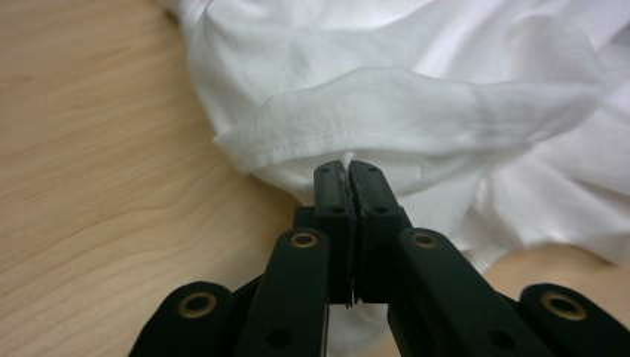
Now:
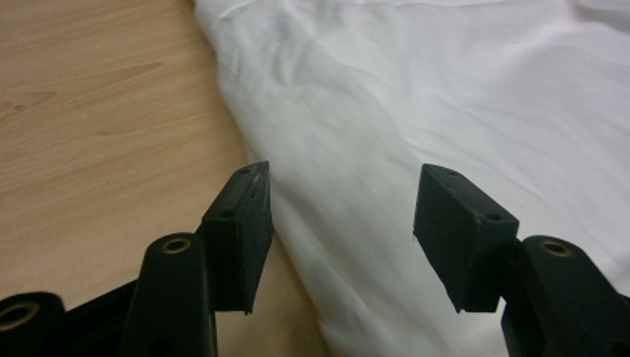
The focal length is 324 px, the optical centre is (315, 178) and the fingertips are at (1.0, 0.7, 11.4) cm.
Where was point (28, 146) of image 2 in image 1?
[8, 122]
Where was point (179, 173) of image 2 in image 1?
[149, 135]
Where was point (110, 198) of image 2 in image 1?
[88, 160]
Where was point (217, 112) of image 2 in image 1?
[180, 85]
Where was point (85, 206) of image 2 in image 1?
[65, 167]
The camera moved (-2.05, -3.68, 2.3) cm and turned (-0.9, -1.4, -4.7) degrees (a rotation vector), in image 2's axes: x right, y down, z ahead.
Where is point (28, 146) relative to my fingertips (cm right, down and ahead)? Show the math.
Same point in image 1: (8, 122)
Lens distortion: small
With the camera's turn undone = (8, 122) rotated by (0.9, 1.4, 4.7) degrees = (27, 94)
Disparity in y = 94 - 146 = -52 px
Pixels from centre = 94 - 178 = -84 px
Depth = (focal length * move down - pixels from centre * move ahead) / disparity = (324 * (-3.68) - (-84) * 2.3) / (-52) = (-1192.32 - (-193.2)) / (-52) = -999.12 / (-52) = 19.2 cm
Right of the camera ≈ -17.2 cm
Down from the camera ≈ -1.9 cm
Offset = (right, down, depth) - fingertips = (-17.2, -1.9, 19.2) - (1.0, 0.7, 11.4) = (-18.2, -2.6, 7.8) cm
Between the fingers? no
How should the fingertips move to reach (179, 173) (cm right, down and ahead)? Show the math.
Same point in image 1: (149, 135)
Lens distortion: small
With the camera's turn undone = (149, 135) rotated by (0.9, 1.4, 4.7) degrees = (163, 117)
Disparity in y = 117 - 173 = -56 px
Pixels from centre = 117 - 178 = -61 px
Depth = (focal length * move down - pixels from centre * move ahead) / disparity = (324 * (-3.68) - (-61) * 2.3) / (-56) = (-1192.32 - (-140.3)) / (-56) = -1052.02 / (-56) = 18.8 cm
Right of the camera = (x - centre x) * depth / focal length = (179 - 315) * 18.8 / 324 = -7.9 cm
Down from the camera = (y - centre y) * depth / focal length = (173 - 178) * 18.8 / 324 = -0.3 cm
Offset = (right, down, depth) - fingertips = (-7.9, -0.3, 18.8) - (1.0, 0.7, 11.4) = (-8.9, -1.0, 7.4) cm
Between the fingers? no
